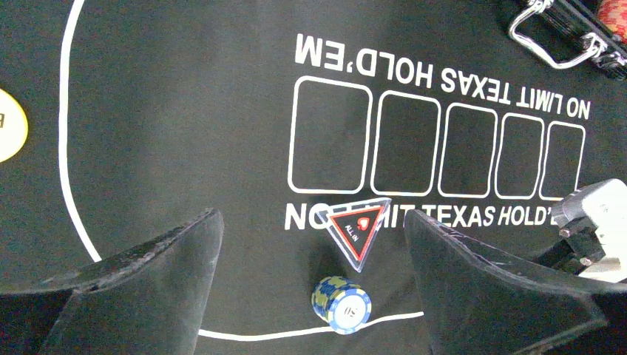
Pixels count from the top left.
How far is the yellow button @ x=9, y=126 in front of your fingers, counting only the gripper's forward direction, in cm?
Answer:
6.2 cm
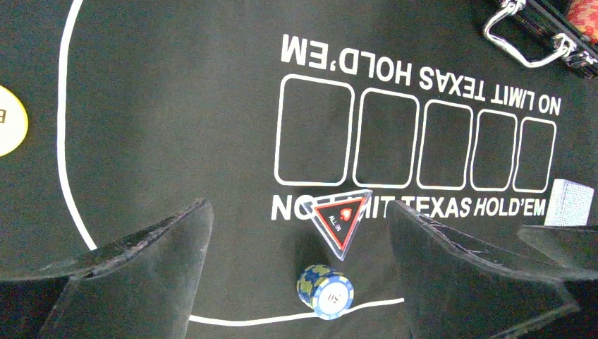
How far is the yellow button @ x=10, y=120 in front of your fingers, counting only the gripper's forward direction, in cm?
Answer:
6.4 cm
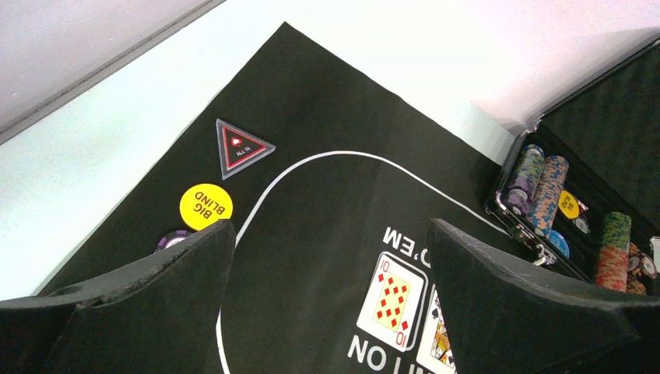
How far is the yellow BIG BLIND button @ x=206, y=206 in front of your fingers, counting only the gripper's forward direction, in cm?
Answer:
12.0 cm
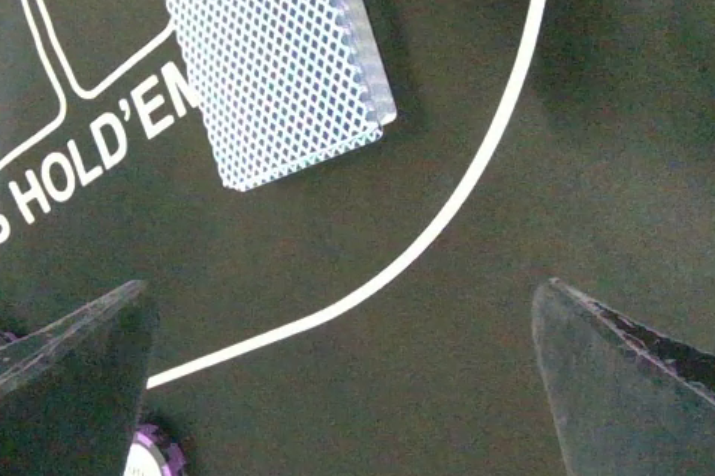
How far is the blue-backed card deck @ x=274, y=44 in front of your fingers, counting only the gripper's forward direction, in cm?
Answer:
9.6 cm
